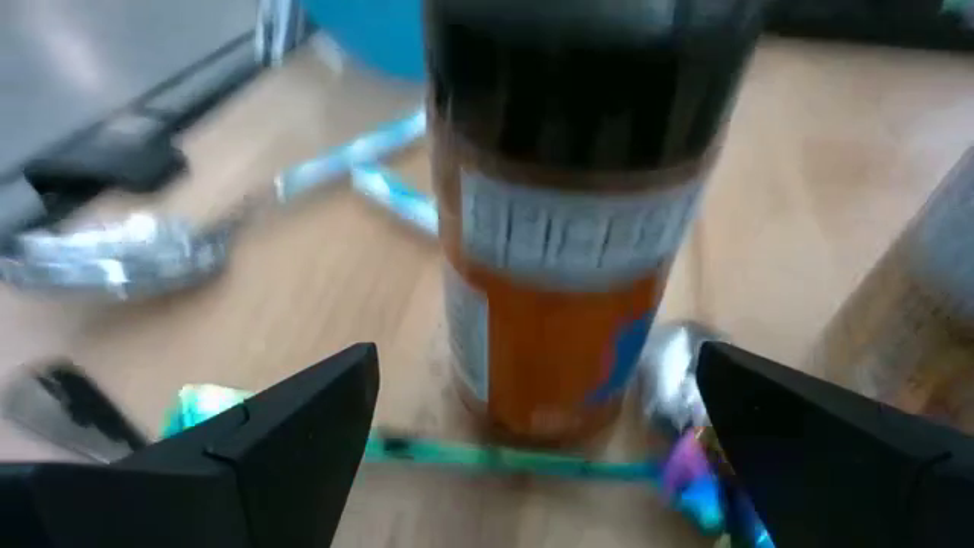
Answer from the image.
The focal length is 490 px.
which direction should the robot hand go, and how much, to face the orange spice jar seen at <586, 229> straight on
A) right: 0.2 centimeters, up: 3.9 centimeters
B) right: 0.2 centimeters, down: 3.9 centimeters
A)
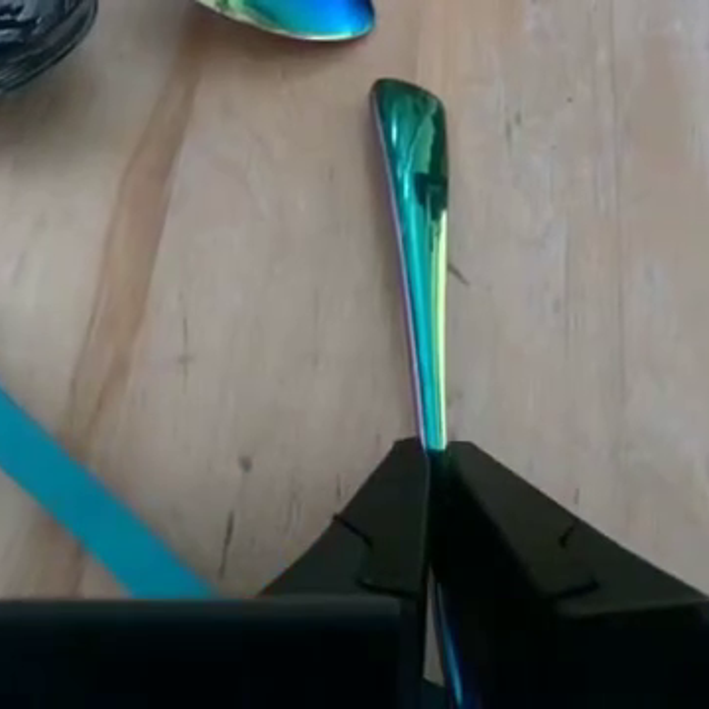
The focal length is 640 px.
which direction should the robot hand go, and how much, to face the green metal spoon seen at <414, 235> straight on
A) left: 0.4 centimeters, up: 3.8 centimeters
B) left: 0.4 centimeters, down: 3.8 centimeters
A)
